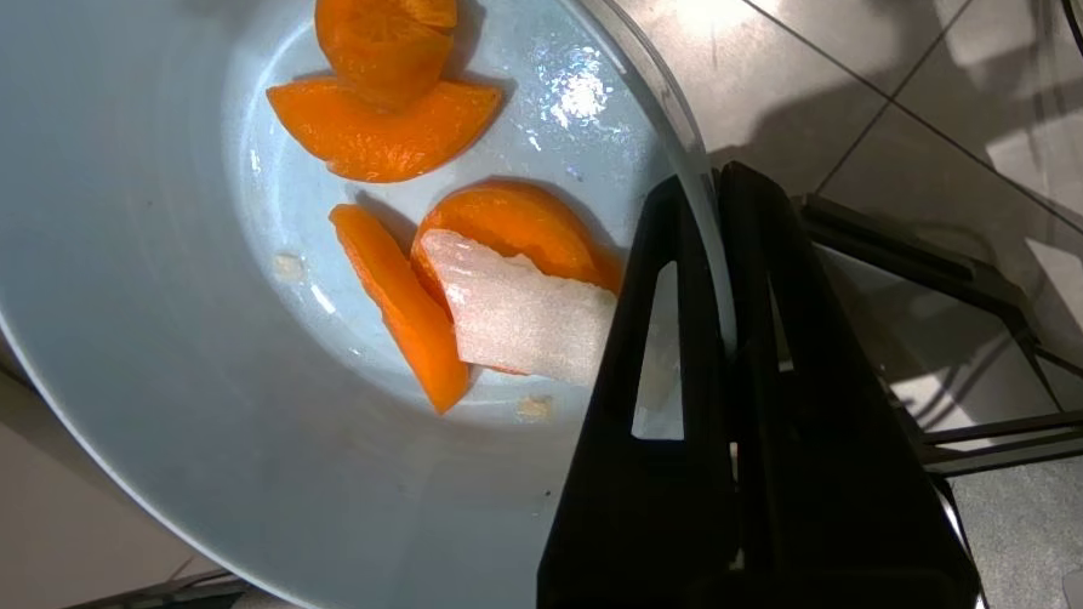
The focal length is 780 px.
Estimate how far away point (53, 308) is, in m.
0.12
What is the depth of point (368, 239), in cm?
13.5
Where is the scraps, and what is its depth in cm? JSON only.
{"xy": [405, 149], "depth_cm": 12.7}
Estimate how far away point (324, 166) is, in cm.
13.9
